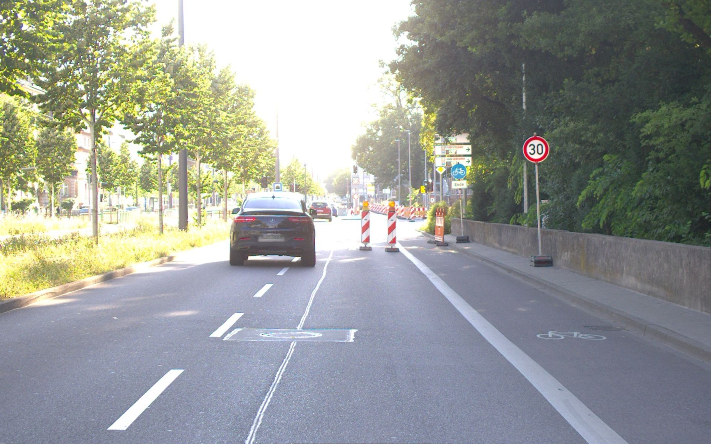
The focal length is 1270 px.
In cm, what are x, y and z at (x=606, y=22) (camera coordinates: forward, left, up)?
(2631, -526, 403)

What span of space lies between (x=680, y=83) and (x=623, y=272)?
4628 mm

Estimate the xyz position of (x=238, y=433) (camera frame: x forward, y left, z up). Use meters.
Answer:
(8.49, 0.77, -1.44)

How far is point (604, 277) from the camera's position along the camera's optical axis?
77.4 feet

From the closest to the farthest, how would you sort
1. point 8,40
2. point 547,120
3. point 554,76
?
point 8,40, point 547,120, point 554,76

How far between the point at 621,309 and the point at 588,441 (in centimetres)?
953

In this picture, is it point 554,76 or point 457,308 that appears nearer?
point 457,308

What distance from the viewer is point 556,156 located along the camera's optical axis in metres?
28.7

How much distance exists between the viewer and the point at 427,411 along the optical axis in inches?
372

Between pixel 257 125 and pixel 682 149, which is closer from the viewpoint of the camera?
pixel 682 149

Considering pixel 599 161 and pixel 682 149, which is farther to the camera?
pixel 599 161

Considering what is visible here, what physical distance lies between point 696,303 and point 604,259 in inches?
261

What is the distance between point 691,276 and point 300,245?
1277 cm

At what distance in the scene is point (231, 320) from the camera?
16.2m

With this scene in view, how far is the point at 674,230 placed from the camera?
21.7m

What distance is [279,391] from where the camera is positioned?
33.5 feet

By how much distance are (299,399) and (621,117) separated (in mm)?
16046

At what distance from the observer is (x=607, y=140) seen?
2872cm

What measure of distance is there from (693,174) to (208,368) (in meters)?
11.9

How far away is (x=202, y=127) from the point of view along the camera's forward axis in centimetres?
3996

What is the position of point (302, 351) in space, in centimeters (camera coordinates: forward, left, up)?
(1305, 52, -137)

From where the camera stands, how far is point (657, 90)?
77.1 feet

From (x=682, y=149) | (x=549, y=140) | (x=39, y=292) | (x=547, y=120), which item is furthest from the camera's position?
(x=547, y=120)
